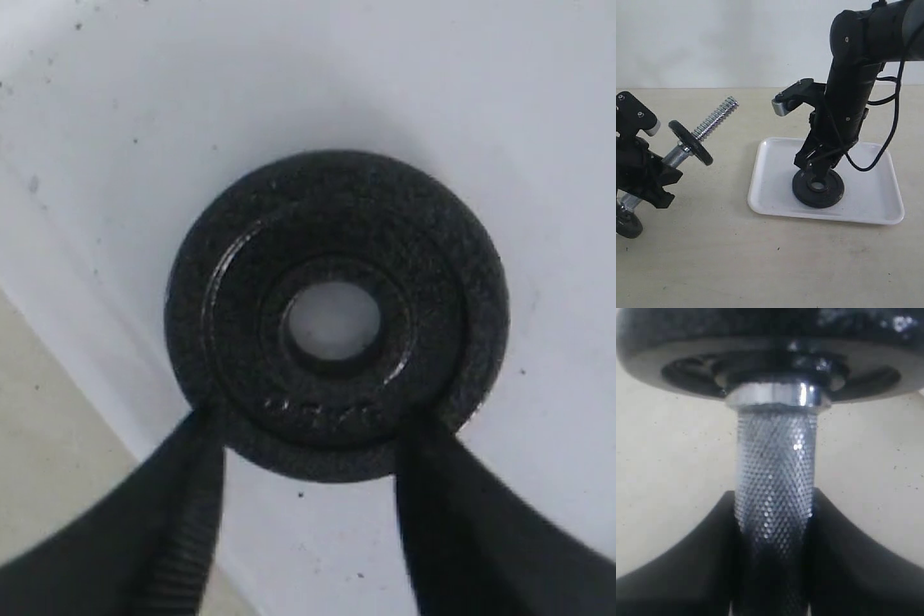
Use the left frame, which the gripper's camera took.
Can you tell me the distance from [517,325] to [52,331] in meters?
0.131

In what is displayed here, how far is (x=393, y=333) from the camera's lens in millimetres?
172

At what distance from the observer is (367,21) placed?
160 mm

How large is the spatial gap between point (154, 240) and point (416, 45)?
88 mm

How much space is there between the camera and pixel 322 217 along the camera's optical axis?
0.163m

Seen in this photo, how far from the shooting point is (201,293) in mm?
169

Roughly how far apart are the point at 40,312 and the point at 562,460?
0.517ft

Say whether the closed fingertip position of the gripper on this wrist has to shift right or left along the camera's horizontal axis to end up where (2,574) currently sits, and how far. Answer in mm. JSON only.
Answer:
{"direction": "left", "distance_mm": 33}

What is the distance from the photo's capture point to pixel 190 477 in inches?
3.71

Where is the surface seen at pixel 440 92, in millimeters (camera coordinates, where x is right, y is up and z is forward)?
(35, 56, 164)

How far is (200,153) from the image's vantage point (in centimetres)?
17.1

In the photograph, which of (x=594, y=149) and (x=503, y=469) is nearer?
(x=594, y=149)

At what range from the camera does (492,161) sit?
169mm

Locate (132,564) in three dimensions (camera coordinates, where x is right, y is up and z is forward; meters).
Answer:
(-0.019, -0.027, 0.069)

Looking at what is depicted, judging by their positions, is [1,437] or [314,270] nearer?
[314,270]

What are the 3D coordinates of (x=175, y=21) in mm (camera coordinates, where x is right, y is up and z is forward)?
(-34, 74, 162)

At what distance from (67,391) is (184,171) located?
7.6 cm

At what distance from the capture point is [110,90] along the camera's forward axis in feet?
0.551

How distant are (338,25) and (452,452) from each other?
0.114 m

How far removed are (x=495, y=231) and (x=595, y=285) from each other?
32 millimetres

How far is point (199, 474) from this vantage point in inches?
3.91

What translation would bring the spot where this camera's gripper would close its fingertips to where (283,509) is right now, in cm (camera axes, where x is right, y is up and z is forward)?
(-0.9, -3.6, 7.9)

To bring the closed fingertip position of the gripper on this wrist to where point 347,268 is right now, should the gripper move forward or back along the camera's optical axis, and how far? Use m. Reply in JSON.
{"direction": "forward", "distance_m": 0.046}

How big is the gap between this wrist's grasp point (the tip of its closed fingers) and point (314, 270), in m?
0.059
